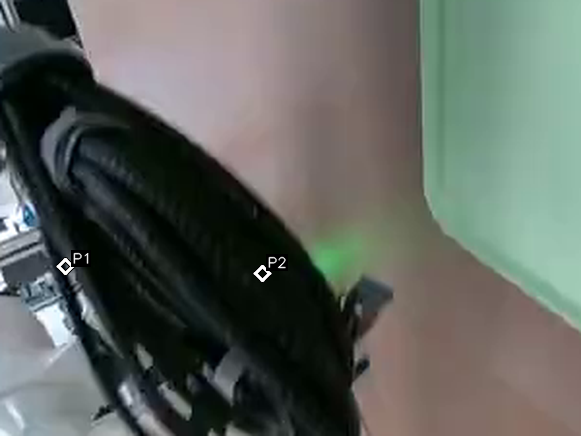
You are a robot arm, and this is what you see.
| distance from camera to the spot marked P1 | 0.23 metres |
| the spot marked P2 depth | 0.21 metres |
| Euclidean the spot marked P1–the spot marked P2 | 0.07 metres |
